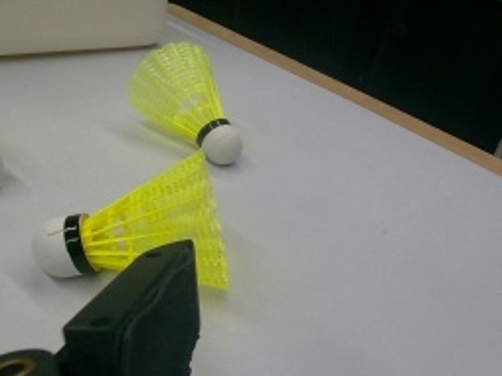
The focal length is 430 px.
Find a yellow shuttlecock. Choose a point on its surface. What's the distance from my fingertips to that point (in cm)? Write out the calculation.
Where the fingertips would meet: pixel (349, 270), depth ≈ 11.2 cm
Yellow shuttlecock: pixel (174, 95), depth ≈ 28.5 cm
Ahead = object depth − fingertip depth = 28.5 − 11.2 = 17.3 cm
Right of the fingertips ≈ -10.2 cm
Down from the fingertips ≈ -10.3 cm
Distance = √(ahead² + right² + down²) = √(17.3² + (-10.2)² + (-10.3)²) = 22.6 cm
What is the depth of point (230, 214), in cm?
25.4
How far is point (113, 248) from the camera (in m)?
0.180
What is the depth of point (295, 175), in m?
0.308
